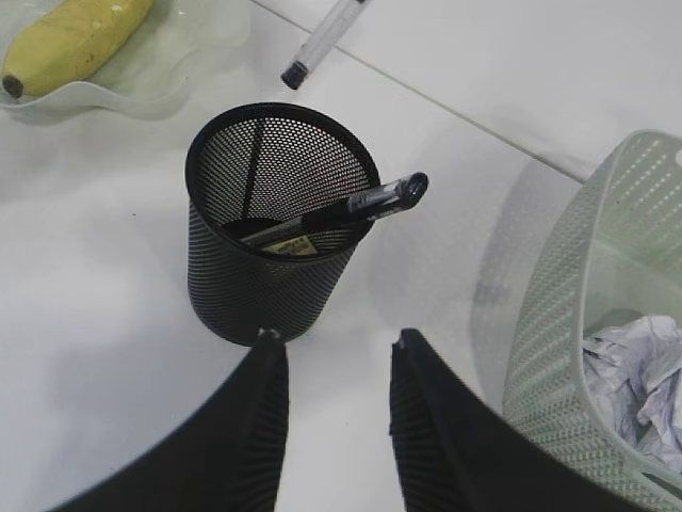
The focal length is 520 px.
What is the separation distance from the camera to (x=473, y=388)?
30.3 centimetres

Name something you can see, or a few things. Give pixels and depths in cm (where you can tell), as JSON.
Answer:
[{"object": "black pen", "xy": [342, 212], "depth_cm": 21.9}, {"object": "holder", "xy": [272, 229], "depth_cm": 26.0}, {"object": "small yellowish eraser", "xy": [288, 244]}]

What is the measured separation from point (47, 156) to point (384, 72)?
257 mm

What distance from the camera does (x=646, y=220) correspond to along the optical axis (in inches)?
14.28

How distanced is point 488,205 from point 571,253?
114mm

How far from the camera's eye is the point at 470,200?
381 mm

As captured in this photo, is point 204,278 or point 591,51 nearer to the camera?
point 204,278

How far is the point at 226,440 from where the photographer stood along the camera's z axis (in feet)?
0.247

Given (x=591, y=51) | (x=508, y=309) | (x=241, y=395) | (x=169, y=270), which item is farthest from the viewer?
(x=591, y=51)

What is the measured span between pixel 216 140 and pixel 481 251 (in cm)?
20.2

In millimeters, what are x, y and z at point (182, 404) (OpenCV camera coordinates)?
(-79, 84, 260)

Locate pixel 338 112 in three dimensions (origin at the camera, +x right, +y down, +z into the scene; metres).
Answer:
(-0.004, -0.093, 0.396)

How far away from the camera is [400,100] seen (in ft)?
1.373

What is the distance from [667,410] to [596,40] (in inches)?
15.83

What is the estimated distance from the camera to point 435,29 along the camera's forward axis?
0.480m

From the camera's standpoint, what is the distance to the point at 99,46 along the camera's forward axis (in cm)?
33.2

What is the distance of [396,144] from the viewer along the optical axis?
0.392m

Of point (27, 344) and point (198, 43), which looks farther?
point (198, 43)
